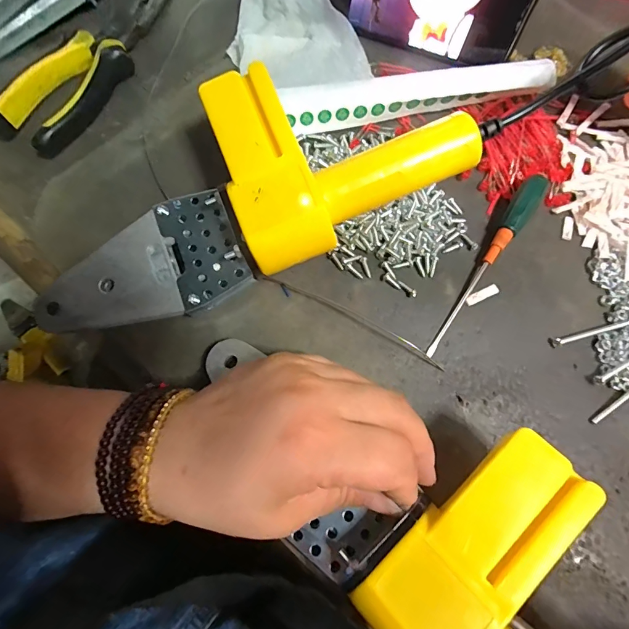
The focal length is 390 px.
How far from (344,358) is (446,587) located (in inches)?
4.92

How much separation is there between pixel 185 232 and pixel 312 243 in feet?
0.26

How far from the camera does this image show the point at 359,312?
0.832 ft

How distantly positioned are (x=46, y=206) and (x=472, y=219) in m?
0.29

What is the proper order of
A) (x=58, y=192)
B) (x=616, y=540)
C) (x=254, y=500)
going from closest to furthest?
1. (x=254, y=500)
2. (x=616, y=540)
3. (x=58, y=192)

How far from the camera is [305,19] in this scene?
1.042 ft

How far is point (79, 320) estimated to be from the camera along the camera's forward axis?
233 mm

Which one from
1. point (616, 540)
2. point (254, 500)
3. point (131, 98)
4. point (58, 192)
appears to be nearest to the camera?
point (254, 500)

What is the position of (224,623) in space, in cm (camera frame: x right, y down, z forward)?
(-4.0, 13.9, 17.4)

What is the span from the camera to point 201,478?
157 mm

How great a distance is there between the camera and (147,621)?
159 mm

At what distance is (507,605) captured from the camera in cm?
15.5

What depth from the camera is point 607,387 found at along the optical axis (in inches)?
9.49

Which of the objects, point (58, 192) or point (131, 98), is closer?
point (58, 192)

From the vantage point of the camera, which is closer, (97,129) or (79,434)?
(79,434)

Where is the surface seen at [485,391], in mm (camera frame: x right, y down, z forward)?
(105, 47, 238)

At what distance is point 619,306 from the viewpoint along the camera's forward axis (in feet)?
0.84

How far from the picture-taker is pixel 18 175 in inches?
10.76

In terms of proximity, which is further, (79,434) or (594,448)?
(594,448)

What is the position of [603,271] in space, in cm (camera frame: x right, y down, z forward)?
(19.8, -3.0, 26.5)

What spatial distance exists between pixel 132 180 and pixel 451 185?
0.23 metres

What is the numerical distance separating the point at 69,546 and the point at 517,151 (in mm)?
359

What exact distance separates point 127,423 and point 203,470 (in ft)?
0.15
